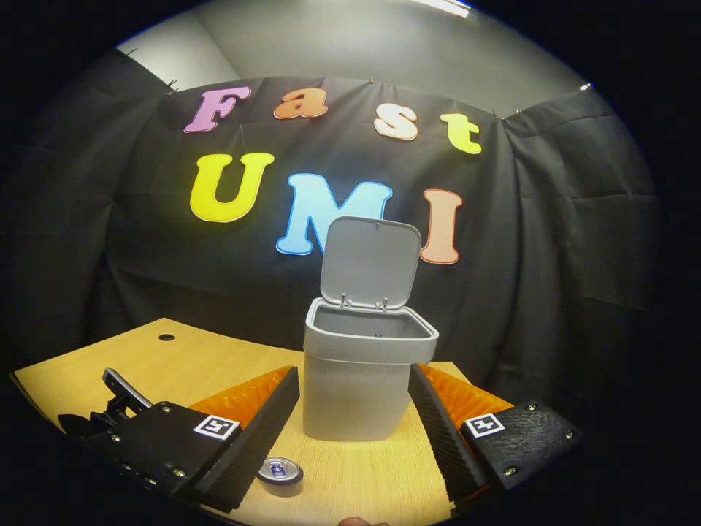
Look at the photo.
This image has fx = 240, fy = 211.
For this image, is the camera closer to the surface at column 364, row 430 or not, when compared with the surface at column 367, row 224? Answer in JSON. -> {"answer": true}
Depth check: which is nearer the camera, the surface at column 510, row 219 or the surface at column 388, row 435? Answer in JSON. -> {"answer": "surface at column 388, row 435"}
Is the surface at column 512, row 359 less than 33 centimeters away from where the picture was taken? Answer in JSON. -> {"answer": false}
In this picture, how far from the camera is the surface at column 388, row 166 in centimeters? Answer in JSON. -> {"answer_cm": 76.5}
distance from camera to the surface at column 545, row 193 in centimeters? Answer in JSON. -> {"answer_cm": 65.3}
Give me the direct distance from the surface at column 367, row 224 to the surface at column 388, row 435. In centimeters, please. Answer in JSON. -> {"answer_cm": 44.9}
